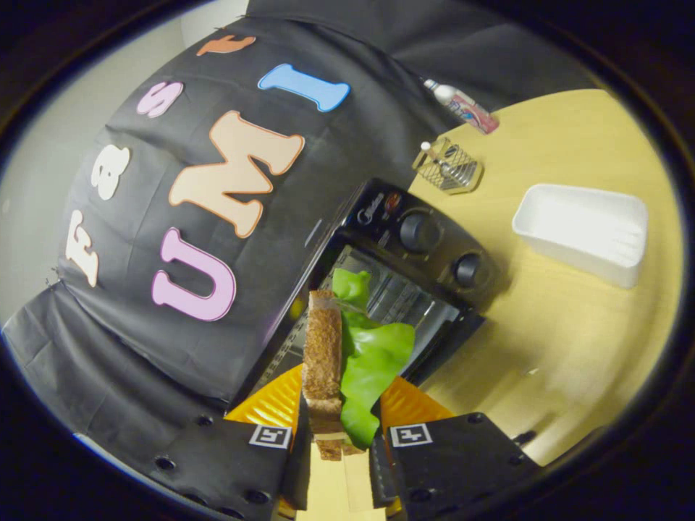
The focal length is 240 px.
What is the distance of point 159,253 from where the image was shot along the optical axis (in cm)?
57.0

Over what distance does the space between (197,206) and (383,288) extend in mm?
623

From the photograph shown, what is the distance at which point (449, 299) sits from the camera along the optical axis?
0.200 meters

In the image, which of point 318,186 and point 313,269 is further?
point 318,186

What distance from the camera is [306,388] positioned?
0.082 meters

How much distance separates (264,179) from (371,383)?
0.641 metres

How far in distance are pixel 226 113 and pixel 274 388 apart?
2.629 ft

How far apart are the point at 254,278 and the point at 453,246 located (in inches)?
23.03

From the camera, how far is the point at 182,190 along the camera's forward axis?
53.9 cm

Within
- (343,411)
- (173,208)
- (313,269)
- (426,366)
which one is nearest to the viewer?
(343,411)

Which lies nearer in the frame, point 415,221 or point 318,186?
point 415,221

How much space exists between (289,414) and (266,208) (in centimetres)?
61.8

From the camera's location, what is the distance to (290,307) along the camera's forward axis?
17.2 cm

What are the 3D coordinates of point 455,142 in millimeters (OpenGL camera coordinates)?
(299, 381, -534)

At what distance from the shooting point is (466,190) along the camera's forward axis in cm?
36.9

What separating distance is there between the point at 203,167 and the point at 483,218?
69.4cm

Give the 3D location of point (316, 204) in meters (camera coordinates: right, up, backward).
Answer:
(-0.086, 0.178, -0.635)

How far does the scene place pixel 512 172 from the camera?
0.958 ft

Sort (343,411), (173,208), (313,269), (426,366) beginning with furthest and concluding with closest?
(173,208) > (426,366) > (313,269) > (343,411)

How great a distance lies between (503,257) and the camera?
0.248 metres

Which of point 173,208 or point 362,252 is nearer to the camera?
point 362,252

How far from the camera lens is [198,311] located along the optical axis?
2.080ft

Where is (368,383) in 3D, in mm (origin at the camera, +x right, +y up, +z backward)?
(9, -57, -84)
